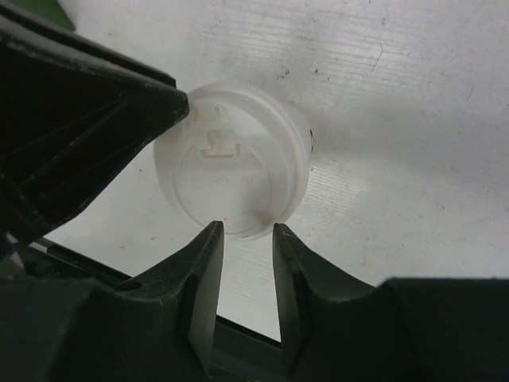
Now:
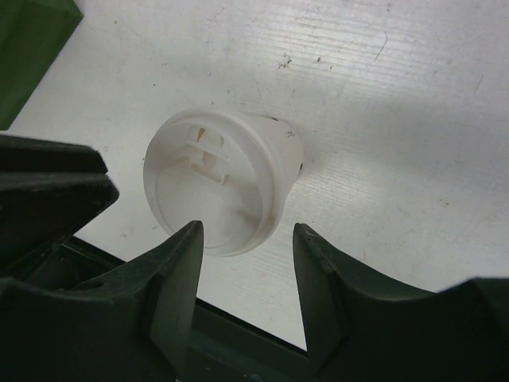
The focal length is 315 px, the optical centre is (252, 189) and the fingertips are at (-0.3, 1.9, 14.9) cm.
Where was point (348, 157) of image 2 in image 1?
[347, 165]
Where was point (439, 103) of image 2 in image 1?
[433, 111]
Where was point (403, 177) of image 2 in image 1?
[400, 183]
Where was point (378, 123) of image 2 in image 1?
[376, 132]
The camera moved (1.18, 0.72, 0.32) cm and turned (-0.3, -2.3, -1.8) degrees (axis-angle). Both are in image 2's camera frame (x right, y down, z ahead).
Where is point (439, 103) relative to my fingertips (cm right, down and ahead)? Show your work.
Same point in image 1: (433, 111)
Lens distortion: small
Without the rotation = (433, 111) rotated by (0.3, 2.3, 1.8) degrees = (453, 113)
Disparity in x = 453 - 439 = 14 px
Pixels from centre = 453 - 252 = 201 px
Depth = (focal length * move right - pixels from centre * move ahead) / disparity = (315 * 1.18 - 201 * 0.32) / 14 = (371.7 - 64.32) / 14 = 307.38 / 14 = 22.0 cm
Right of the camera ~ 13.2 cm
Down from the camera ~ -6.2 cm
Offset = (right, down, depth) - fingertips = (13.2, -6.2, 22.0) - (-0.3, 1.9, 14.9) = (13.5, -8.1, 7.1) cm
If I closed now, would that point be between the fingertips? no
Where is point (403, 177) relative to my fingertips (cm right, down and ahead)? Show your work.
Same point in image 1: (400, 183)
Lens distortion: small
Without the rotation = (400, 183) rotated by (0.3, 2.3, 1.8) degrees = (416, 186)
Disparity in x = 416 - 403 = 13 px
Pixels from centre = 416 - 252 = 164 px
Depth = (focal length * move right - pixels from centre * move ahead) / disparity = (315 * 1.18 - 164 * 0.32) / 13 = (371.7 - 52.48) / 13 = 319.22 / 13 = 24.6 cm
Right of the camera = (x - centre x) * depth / focal length = (403 - 252) * 24.6 / 315 = 11.8 cm
Down from the camera = (y - centre y) * depth / focal length = (177 - 189) * 24.6 / 315 = -0.9 cm
Offset = (right, down, depth) - fingertips = (11.8, -0.9, 24.6) - (-0.3, 1.9, 14.9) = (12.1, -2.8, 9.7) cm
If I closed now, would that point be between the fingertips? no
